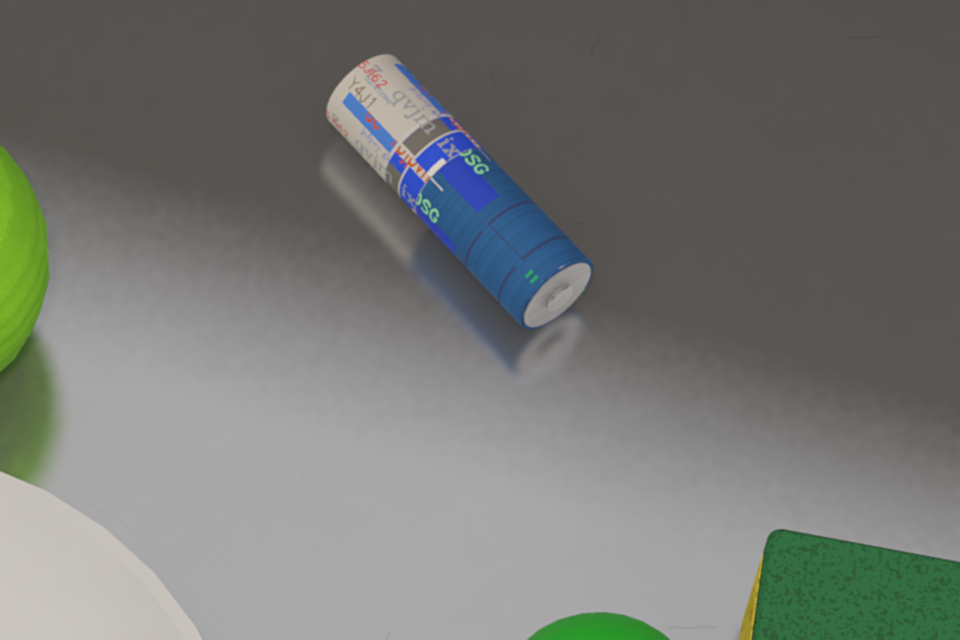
Give me the range from the camera to the battery seen at 459,191. Measure in metres.

0.714 m

Guess how far the spot at pixel 493,399 is from the lens. Measure in metres.

0.709 m

Estimate the true distance between the spot at pixel 487,542 and the battery seen at 459,191. Measure in metres.

0.080 m

